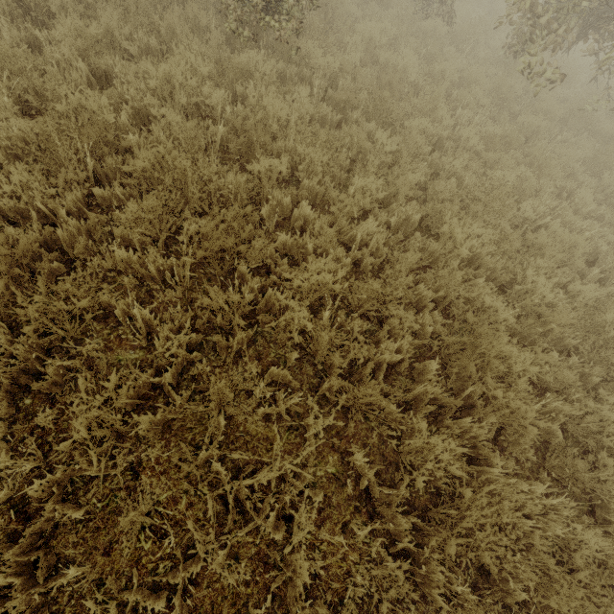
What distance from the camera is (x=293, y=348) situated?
3.24m

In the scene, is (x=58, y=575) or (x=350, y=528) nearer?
(x=58, y=575)

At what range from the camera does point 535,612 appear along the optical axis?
7.93 feet

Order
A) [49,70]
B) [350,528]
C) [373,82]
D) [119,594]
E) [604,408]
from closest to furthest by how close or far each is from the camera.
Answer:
[119,594]
[350,528]
[604,408]
[49,70]
[373,82]

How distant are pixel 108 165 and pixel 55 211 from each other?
814mm

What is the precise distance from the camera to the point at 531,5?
5.79 m

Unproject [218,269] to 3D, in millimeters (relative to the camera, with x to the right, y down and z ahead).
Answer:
(-932, -398, 3223)

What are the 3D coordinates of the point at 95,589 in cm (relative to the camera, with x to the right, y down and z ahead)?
(-142, 190, 207)

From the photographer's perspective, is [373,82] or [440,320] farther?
[373,82]

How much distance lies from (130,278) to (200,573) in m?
2.60

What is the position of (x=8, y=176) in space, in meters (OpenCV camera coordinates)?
(-3.02, -1.32, 3.10)

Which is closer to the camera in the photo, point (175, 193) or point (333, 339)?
point (333, 339)

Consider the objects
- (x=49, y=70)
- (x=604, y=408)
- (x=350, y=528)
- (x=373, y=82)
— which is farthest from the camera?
(x=373, y=82)

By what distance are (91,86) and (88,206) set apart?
2.13 metres

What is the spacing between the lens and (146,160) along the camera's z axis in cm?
313

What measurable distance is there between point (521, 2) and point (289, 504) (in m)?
8.63

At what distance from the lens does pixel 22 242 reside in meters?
2.44

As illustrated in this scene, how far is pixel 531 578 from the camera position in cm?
256

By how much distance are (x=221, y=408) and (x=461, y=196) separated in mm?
4653

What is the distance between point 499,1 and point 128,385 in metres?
15.4

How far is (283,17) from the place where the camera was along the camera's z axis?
16.1ft

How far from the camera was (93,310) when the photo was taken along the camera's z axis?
2.85 meters

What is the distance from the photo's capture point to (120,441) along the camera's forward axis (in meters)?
2.49
